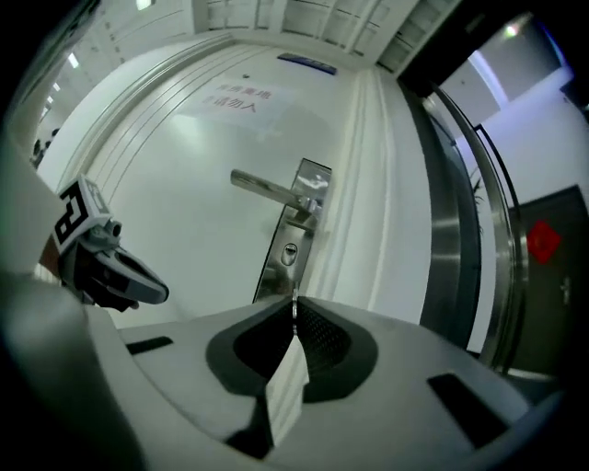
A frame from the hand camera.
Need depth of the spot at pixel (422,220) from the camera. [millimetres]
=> 275 mm.
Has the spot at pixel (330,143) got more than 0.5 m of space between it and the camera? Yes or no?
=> No.
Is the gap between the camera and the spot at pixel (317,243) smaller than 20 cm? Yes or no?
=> No.
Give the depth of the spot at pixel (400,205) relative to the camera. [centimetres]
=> 26.4 cm.
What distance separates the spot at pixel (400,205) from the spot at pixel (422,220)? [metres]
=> 0.089 m.
